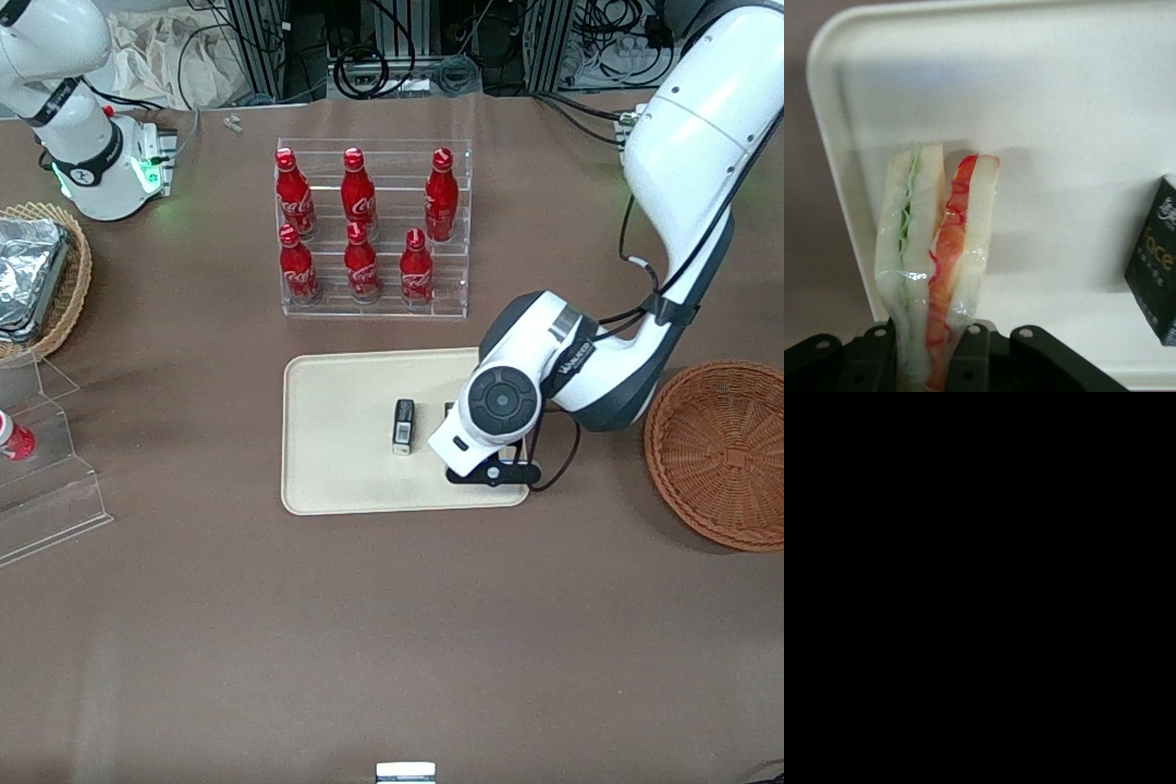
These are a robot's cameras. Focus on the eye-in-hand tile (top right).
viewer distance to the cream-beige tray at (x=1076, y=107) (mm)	167
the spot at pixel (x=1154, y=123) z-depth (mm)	169
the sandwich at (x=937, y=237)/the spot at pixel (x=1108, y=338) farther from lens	spot at pixel (x=1108, y=338)
